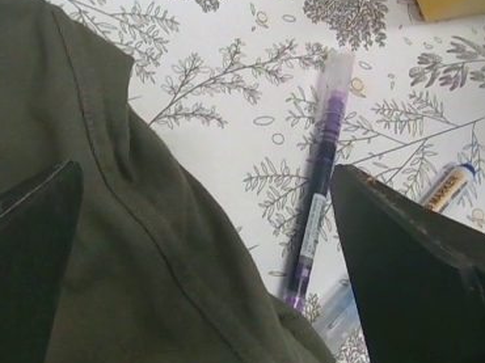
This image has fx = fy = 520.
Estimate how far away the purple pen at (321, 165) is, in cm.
26.4
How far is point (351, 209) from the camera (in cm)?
13.1
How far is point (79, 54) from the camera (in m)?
0.182
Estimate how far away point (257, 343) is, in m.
0.179
